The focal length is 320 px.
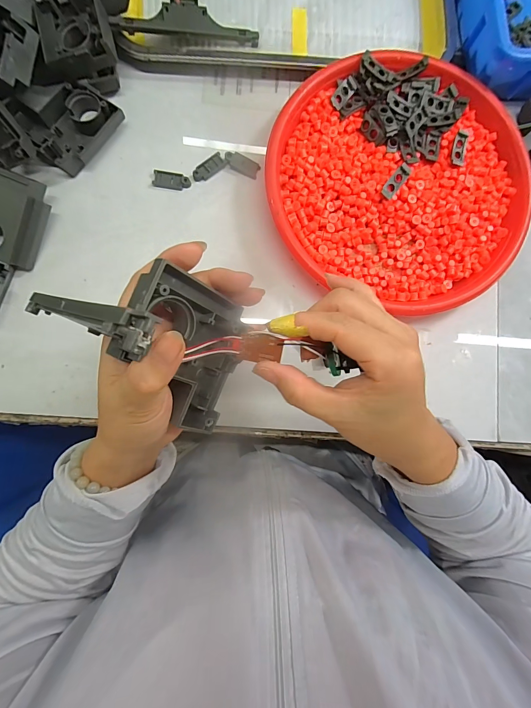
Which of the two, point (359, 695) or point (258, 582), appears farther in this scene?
point (258, 582)

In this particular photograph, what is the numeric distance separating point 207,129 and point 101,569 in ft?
1.33

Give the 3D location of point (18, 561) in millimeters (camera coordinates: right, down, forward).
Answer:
(-179, 150, 244)

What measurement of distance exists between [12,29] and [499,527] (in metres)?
0.55

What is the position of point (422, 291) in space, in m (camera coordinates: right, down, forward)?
(0.152, -0.062, 0.306)

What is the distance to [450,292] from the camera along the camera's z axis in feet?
1.00

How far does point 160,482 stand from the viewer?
25.0cm

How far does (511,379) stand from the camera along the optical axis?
0.33 m

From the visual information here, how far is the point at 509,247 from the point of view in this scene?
30.0 cm

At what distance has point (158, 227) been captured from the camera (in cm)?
31.5

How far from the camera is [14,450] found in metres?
0.48

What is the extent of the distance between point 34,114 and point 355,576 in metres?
0.46

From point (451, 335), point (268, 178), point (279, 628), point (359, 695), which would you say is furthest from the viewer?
point (451, 335)

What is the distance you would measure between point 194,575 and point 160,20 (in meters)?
0.47

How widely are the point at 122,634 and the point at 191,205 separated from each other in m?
0.33

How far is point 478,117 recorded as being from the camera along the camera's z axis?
0.32 metres

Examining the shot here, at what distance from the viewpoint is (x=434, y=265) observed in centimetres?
31.2

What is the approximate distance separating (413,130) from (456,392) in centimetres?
26.3

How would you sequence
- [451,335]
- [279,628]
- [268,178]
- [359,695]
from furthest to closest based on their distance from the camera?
[451,335]
[268,178]
[279,628]
[359,695]

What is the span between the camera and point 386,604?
18.7 centimetres

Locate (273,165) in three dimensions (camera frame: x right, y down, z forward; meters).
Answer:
(0.008, -0.173, 0.291)

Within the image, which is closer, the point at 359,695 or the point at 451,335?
the point at 359,695

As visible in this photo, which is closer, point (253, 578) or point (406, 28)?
point (253, 578)
